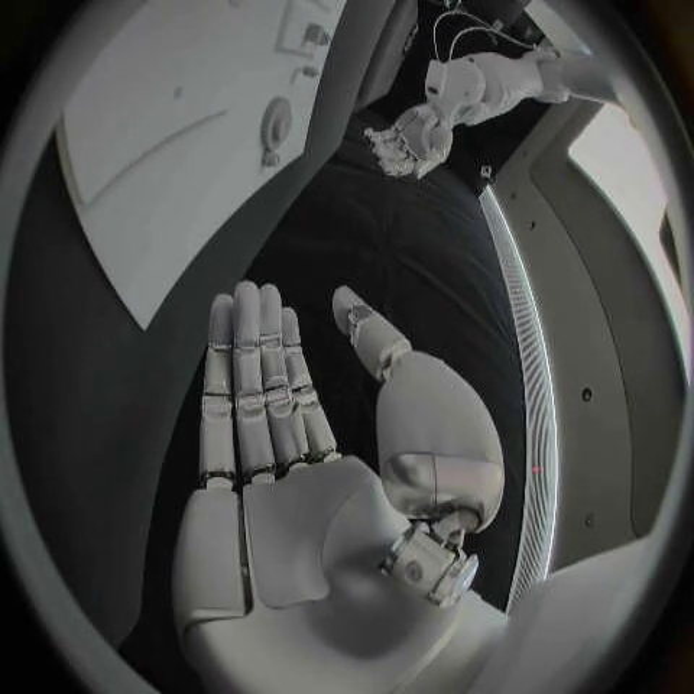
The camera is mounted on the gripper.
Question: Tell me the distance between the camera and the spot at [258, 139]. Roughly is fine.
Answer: 17 centimetres

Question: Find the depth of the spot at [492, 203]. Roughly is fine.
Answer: 204 centimetres

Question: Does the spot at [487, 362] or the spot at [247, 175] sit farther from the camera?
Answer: the spot at [487, 362]

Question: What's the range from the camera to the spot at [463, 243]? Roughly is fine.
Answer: 144 centimetres

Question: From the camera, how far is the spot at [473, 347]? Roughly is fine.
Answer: 102 centimetres

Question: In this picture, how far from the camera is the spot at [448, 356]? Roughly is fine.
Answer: 93 centimetres

